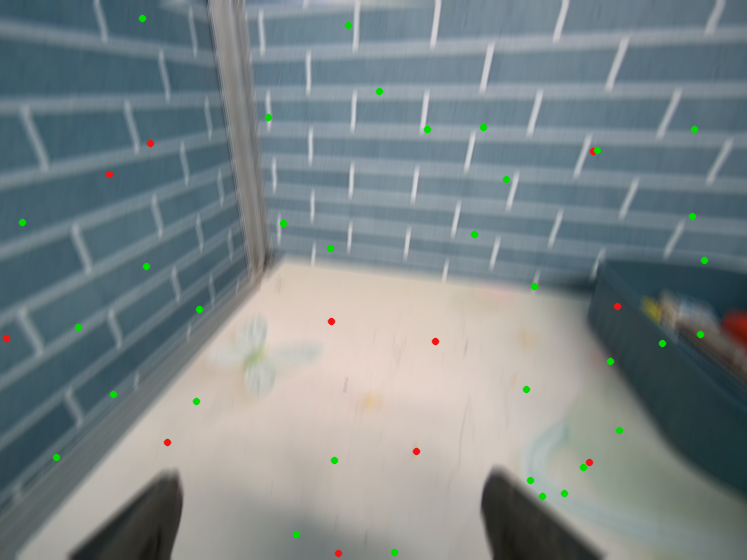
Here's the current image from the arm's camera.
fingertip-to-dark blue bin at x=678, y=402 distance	28.7 centimeters
